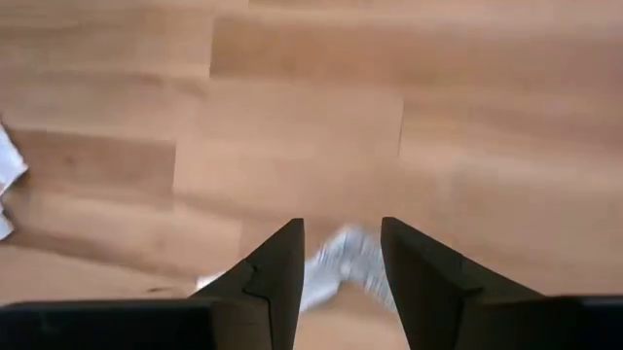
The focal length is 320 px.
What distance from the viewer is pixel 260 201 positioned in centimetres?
19.0

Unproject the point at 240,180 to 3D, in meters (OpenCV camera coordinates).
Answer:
(-0.047, 0.003, 0.193)

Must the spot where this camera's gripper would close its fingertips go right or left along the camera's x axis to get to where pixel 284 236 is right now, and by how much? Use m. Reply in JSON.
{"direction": "left", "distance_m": 0.020}

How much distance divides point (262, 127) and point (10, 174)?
0.638ft

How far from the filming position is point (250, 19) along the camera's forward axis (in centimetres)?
18.8

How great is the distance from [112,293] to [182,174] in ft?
0.327

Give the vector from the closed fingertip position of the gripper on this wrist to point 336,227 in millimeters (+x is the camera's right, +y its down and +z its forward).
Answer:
(0, 11, 72)

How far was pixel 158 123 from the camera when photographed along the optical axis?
204 millimetres

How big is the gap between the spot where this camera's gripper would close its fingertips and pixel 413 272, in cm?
3.4

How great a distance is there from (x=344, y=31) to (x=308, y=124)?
5.6 centimetres

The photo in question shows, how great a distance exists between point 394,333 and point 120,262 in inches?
7.24

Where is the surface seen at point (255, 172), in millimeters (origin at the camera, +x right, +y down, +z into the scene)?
(-38, -2, 190)

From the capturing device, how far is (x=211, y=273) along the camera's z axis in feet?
0.653

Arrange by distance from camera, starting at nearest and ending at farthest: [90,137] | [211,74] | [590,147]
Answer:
[590,147], [211,74], [90,137]

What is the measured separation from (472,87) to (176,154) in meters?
0.178

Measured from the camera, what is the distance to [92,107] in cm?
21.4

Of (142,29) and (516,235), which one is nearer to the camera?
(516,235)

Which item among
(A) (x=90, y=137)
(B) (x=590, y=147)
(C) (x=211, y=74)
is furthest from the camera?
(A) (x=90, y=137)

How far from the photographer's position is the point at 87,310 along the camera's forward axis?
0.112 ft

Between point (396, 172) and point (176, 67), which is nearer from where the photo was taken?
point (396, 172)

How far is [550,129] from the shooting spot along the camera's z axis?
0.513ft

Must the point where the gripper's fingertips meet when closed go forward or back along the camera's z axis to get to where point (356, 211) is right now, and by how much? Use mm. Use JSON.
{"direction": "forward", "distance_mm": 69}

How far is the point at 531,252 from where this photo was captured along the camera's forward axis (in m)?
0.160

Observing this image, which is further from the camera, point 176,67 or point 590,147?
point 176,67

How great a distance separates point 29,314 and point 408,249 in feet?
0.237

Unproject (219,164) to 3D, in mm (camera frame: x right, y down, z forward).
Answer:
(-61, -7, 195)

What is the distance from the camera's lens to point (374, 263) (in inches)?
6.87
